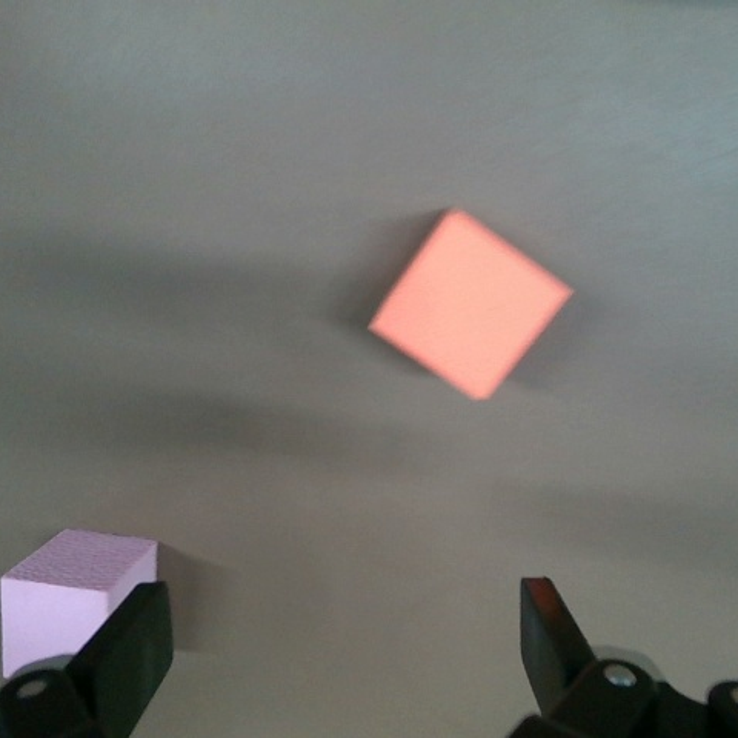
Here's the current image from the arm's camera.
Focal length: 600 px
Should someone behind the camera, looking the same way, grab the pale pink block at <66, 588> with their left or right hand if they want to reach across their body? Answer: Right.
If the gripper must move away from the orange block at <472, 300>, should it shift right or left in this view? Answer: Left.
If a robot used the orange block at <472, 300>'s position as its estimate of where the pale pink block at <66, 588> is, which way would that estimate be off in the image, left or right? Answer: Right.
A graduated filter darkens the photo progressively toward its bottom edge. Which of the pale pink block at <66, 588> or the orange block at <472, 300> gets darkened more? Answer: The pale pink block.
